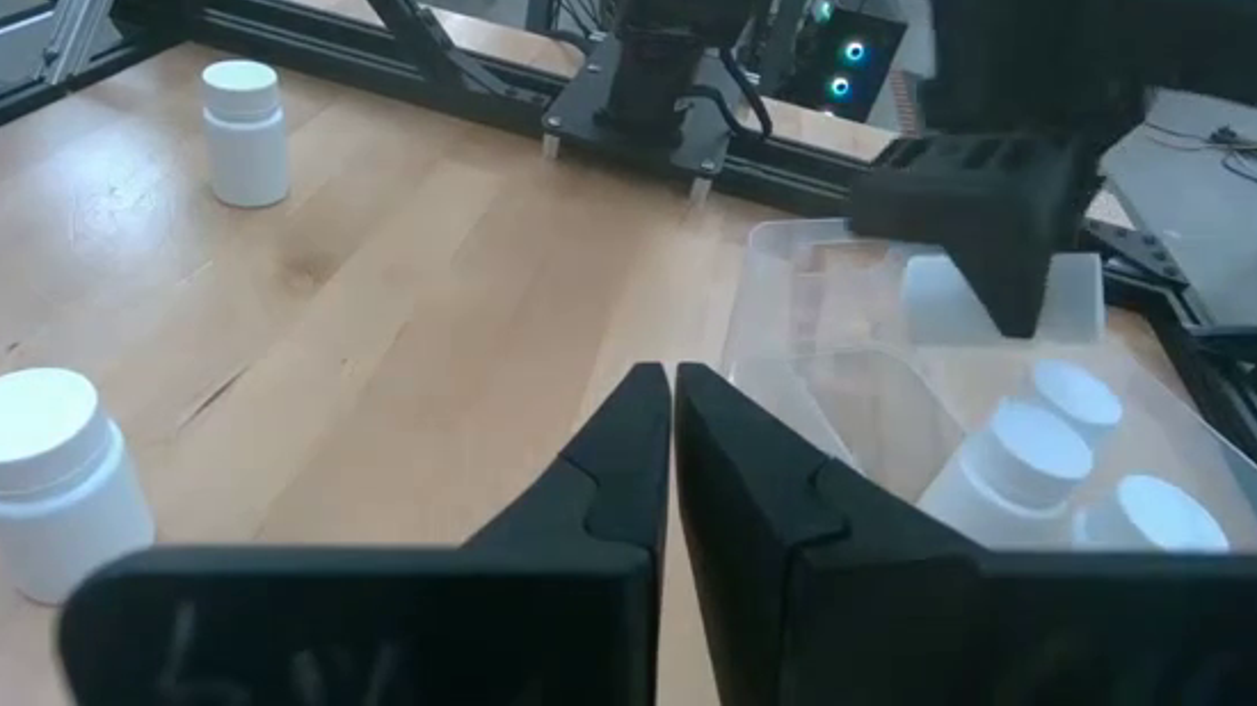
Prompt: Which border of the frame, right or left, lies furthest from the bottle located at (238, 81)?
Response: Right

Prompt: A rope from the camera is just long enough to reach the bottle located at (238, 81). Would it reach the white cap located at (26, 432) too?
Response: Yes

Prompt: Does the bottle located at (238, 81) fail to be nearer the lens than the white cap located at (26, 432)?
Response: Yes

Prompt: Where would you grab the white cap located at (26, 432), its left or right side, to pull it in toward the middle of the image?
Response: Right

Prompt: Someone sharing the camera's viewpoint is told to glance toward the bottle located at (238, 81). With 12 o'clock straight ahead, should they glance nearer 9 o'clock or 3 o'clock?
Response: 9 o'clock

